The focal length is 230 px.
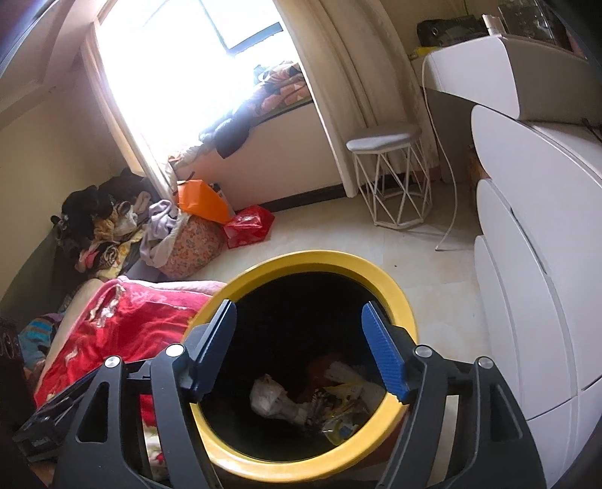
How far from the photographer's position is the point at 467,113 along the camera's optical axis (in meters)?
0.779

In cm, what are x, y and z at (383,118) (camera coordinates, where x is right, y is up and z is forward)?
(42.8, 65.6, 99.2)

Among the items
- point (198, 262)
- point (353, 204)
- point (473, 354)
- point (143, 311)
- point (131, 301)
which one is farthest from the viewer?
point (198, 262)

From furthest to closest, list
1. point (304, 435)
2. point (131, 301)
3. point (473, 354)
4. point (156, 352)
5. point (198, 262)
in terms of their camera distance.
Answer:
1. point (198, 262)
2. point (473, 354)
3. point (131, 301)
4. point (156, 352)
5. point (304, 435)

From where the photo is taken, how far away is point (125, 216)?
144.0 cm

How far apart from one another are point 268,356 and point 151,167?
6.133 ft

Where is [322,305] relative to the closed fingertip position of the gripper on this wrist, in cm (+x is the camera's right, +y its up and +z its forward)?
(3.0, -4.4, 18.4)

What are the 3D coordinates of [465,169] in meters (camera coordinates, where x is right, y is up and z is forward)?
(0.921, 0.434, 0.985)

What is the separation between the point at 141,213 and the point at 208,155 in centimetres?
75.6

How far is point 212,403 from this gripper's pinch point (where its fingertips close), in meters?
0.205

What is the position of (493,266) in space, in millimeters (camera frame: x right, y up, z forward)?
(505, -51, 444)

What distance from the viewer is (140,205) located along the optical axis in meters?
1.577

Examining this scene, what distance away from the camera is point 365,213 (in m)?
1.247

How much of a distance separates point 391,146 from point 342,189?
0.674 m

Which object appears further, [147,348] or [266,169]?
[266,169]

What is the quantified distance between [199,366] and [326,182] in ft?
4.850

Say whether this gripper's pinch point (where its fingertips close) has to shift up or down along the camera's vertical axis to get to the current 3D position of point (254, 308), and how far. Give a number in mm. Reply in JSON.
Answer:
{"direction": "down", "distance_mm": 50}

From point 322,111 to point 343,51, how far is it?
35.2cm

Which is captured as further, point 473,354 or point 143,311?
point 473,354

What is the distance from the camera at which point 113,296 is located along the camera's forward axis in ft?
1.825

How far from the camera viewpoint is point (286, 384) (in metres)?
0.340

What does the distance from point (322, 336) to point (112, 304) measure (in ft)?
2.013

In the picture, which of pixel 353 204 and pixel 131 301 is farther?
pixel 353 204

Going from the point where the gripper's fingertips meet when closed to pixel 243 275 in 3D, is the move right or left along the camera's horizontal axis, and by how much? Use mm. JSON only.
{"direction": "left", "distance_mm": 80}

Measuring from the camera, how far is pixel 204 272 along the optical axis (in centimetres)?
148.6

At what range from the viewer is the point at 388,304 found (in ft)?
0.663

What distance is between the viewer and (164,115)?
1.649m
